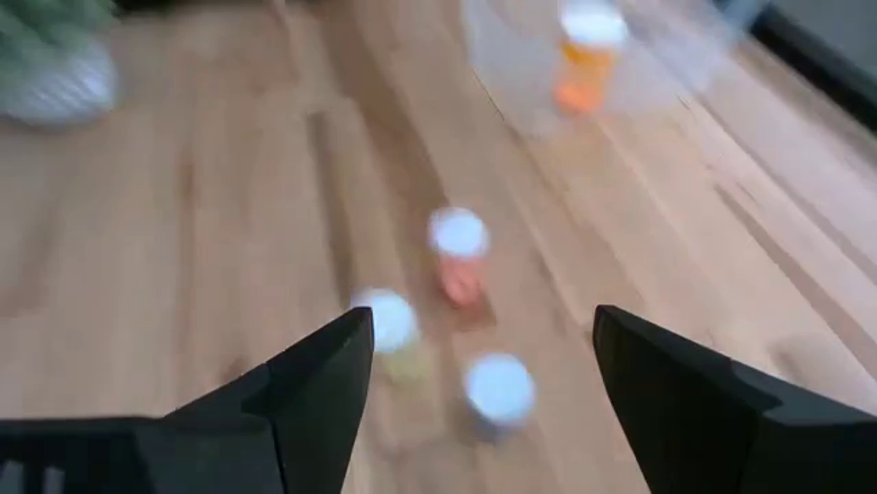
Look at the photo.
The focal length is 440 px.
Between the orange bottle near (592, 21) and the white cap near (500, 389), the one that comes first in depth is the white cap.
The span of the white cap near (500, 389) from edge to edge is 0.029 m.
